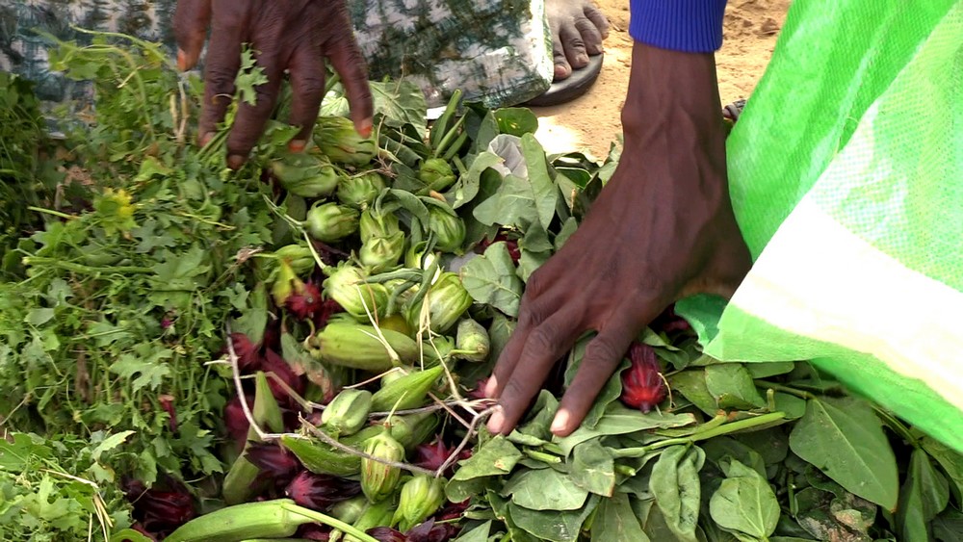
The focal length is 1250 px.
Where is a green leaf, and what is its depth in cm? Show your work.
Position in the image: (848, 448)
Endpoints: (807, 406), (897, 497)
Span in pixels = √((897 − 807)² + (497 − 406)²) = 128 px
Real span ≈ 8.0 cm
Distance from the camera = focal length × real span / span in pixels = 1250 × 8.0 / 128 = 78.1 cm
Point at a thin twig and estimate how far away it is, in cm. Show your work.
Position in the image: (358, 451)
Endpoints: (298, 418), (433, 475)
Span in pixels = √((433 − 298)² + (475 − 418)²) = 147 px
Real span ≈ 9.4 cm
Distance from the camera = focal length × real span / span in pixels = 1250 × 9.4 / 147 = 79.9 cm
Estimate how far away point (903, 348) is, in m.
0.69
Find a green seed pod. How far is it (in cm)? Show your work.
Position in the image: (406, 390)
Endpoints: (371, 408), (444, 371)
Span in pixels = √((444 − 371)² + (408 − 371)²) = 82 px
Real span ≈ 5.5 cm
Distance from the camera = focal length × real span / span in pixels = 1250 × 5.5 / 82 = 83.8 cm
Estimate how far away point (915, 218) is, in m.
0.69
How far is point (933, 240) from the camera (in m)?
0.69
